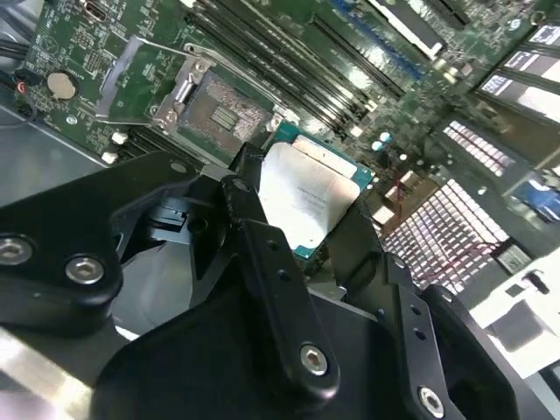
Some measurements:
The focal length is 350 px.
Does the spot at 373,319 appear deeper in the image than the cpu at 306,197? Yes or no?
no
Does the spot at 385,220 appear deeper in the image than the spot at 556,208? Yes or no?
yes
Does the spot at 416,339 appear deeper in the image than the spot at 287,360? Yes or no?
yes
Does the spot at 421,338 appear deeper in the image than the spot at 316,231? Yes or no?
no
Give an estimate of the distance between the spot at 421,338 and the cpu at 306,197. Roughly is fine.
Roughly 3 inches in a straight line.
